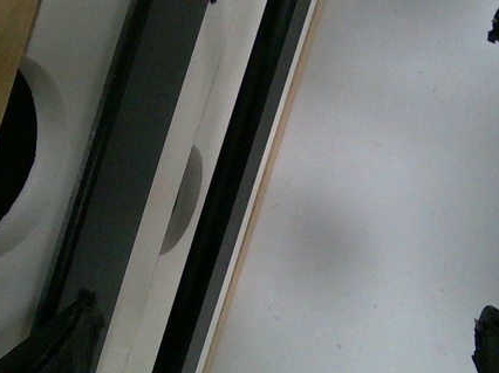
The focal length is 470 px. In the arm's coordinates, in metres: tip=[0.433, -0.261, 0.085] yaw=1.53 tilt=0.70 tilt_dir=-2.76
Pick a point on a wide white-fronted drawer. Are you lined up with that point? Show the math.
Wide white-fronted drawer: at (86, 33)
Going straight down, the gripper lands at: (345, 272)
Error right in the image ≈ -0.033 m
Error up in the image ≈ 0.054 m
Image right, in the arm's axes = (cos(yaw), sin(yaw)) = (cos(1.53), sin(1.53)) = (0.041, 0.999)
Image up, in the arm's axes = (-sin(yaw), cos(yaw)) = (-0.999, 0.041)
Move = error right × image right + error up × image up = -0.033 × (0.041, 0.999) + 0.054 × (-0.999, 0.041) = (-0.055, -0.031) m
New position = tip + move = (0.433, -0.261) + (-0.055, -0.031) = (0.378, -0.292) m
Distance to move = √((-0.055)² + (-0.031)²) = 0.063 m
Lined up (within 0.02 m)? 0.063 ≥ 0.02, so no
